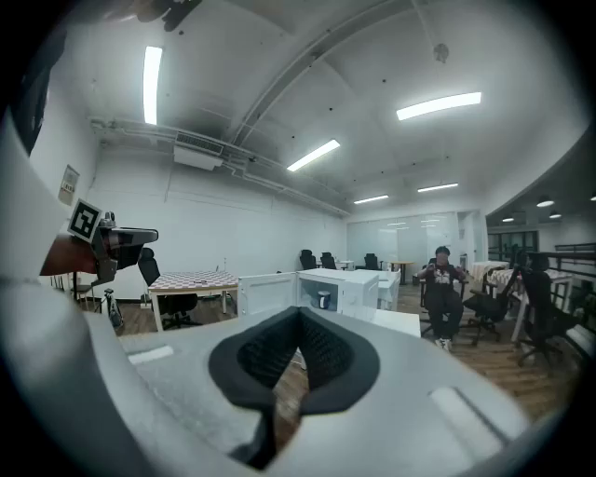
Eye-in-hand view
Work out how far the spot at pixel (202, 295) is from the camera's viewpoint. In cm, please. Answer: I'd say 273 centimetres.
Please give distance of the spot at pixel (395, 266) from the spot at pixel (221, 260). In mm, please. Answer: 5650 millimetres or so.
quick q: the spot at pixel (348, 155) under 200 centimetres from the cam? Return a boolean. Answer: False
